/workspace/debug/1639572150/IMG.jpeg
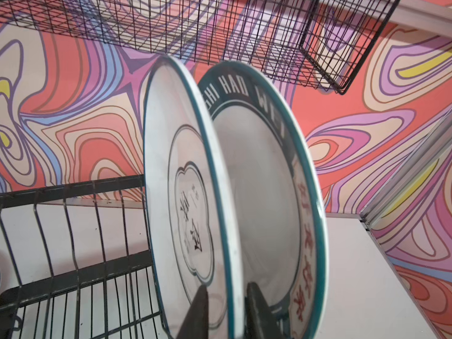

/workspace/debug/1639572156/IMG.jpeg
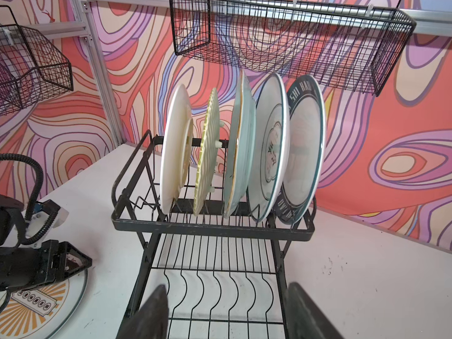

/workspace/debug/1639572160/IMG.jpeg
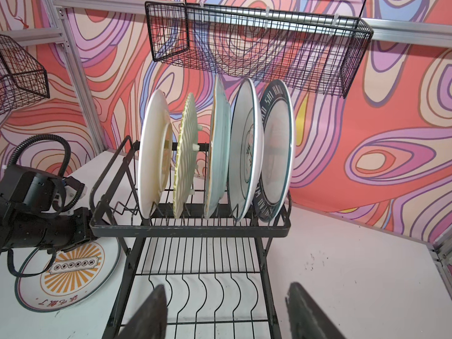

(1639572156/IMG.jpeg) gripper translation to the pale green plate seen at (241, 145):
right 21 mm, up 16 mm, forward 148 mm
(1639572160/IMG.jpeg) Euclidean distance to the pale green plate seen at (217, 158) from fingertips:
154 mm
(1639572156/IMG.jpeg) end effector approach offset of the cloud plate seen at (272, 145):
238 mm
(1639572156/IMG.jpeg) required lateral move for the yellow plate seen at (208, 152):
left
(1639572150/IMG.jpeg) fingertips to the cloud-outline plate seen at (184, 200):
86 mm
